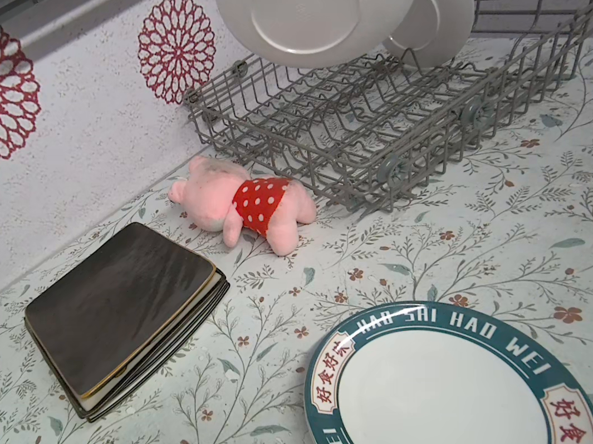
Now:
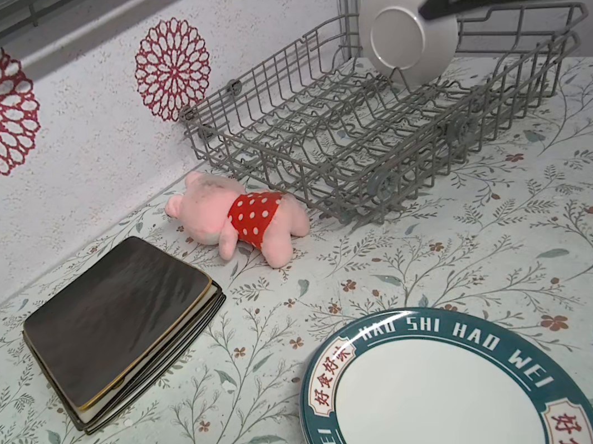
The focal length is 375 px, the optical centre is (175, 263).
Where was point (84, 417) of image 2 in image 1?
[86, 405]
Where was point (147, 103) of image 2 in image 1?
[150, 85]
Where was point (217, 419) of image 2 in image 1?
[220, 408]
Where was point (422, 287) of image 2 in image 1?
[432, 277]
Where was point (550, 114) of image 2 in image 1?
[568, 98]
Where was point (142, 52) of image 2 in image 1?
[145, 31]
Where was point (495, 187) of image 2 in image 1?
[509, 174]
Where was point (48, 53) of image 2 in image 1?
[48, 32]
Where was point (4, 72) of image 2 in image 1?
[3, 51]
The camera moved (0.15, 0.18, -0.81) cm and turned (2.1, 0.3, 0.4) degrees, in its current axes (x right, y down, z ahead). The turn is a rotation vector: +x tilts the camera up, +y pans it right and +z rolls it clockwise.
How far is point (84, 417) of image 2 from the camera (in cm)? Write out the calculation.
Match in image 1: (86, 405)
Lens distortion: small, but non-square pixels can throw off triangulation
Estimated depth ~ 37.7 cm
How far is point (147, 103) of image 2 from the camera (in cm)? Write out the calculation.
Match in image 1: (150, 85)
Lens distortion: small, but non-square pixels can throw off triangulation
Estimated depth ~ 73.2 cm
